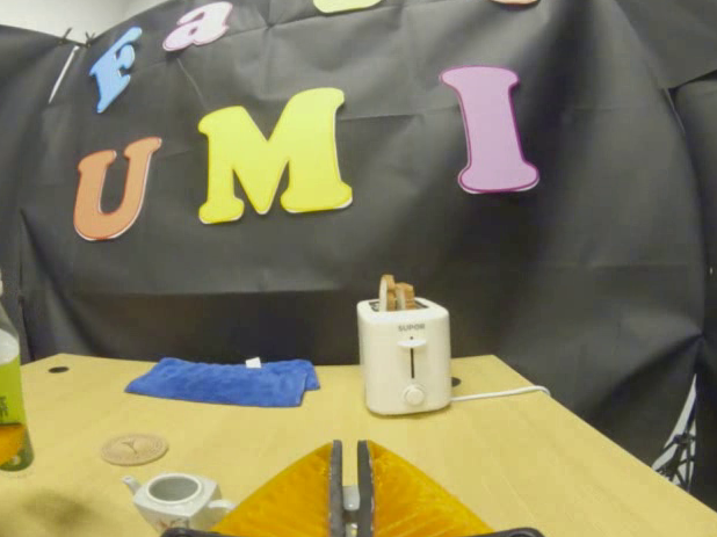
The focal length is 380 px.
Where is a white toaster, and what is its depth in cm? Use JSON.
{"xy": [405, 333], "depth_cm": 51.4}
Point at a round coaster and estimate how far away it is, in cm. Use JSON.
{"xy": [132, 449], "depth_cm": 40.5}
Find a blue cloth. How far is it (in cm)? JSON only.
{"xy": [272, 385], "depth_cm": 66.9}
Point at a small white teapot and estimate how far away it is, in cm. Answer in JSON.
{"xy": [179, 501], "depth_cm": 22.6}
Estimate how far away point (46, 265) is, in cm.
96.6
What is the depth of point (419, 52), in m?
0.683
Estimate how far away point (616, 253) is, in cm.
63.6
